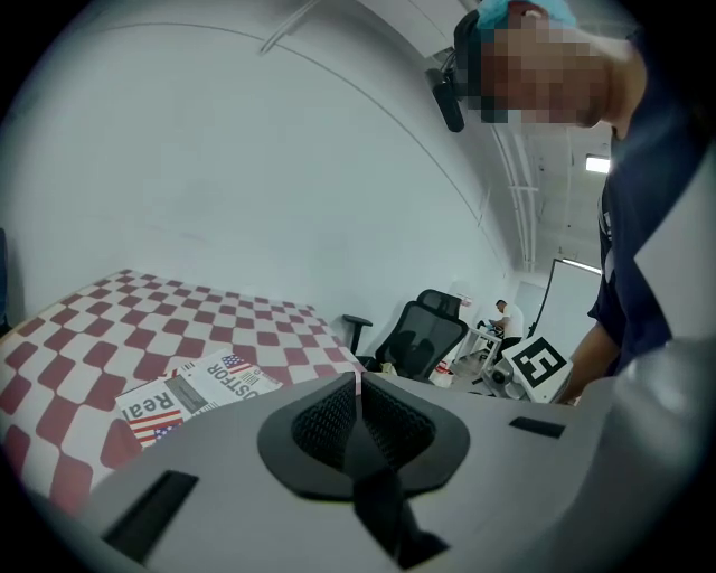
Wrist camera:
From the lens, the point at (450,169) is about 127.6 cm away.
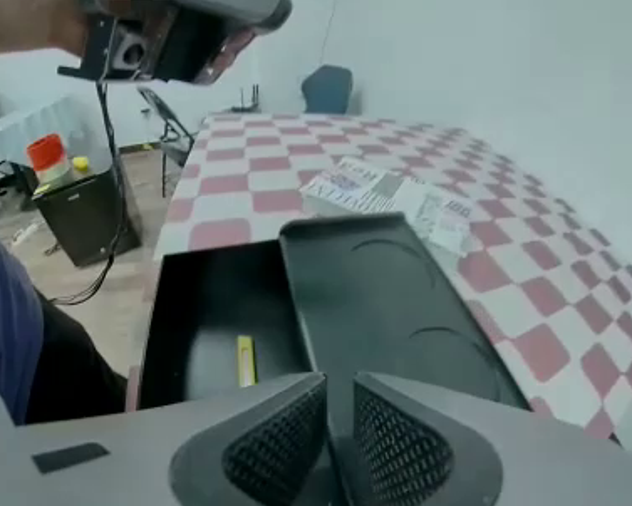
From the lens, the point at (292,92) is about 209.8 cm away.
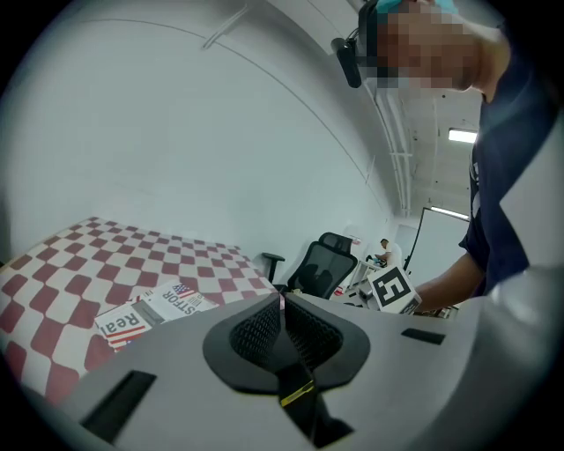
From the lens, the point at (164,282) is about 33.2 cm away.
